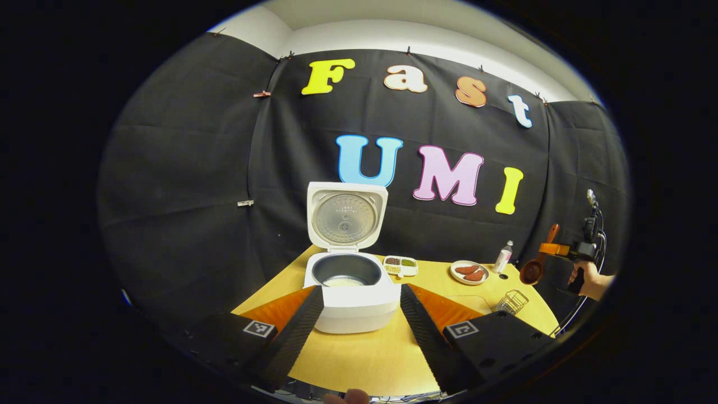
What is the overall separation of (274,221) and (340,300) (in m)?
0.83

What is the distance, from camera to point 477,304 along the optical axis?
0.48 meters

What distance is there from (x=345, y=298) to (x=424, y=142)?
0.81 m

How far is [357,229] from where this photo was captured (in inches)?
22.95

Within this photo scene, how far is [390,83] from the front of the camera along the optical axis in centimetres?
73.4

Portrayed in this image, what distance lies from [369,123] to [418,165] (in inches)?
13.33

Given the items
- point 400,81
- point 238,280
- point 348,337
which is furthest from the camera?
point 238,280

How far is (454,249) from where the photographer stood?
0.87 metres

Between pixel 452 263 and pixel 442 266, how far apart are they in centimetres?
8.5

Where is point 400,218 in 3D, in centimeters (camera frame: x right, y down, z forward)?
(20.6, 7.6, 88.9)

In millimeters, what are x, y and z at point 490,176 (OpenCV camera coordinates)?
(675, -170, 740)

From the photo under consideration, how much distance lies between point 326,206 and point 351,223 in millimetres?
105

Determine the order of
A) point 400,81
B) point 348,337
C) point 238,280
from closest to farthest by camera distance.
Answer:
point 348,337
point 400,81
point 238,280

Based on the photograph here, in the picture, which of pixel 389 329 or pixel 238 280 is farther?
pixel 238 280

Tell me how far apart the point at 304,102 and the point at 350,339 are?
1.17m

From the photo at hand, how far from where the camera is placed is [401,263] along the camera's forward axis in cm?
78.2

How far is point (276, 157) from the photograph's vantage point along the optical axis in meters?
0.91

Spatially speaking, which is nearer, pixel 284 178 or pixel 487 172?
pixel 487 172

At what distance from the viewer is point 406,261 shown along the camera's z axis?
2.641 ft

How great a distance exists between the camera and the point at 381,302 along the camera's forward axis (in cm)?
31.5

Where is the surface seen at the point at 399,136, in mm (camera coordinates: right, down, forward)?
(195, -387, 809)

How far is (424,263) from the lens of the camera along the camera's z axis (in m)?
0.81
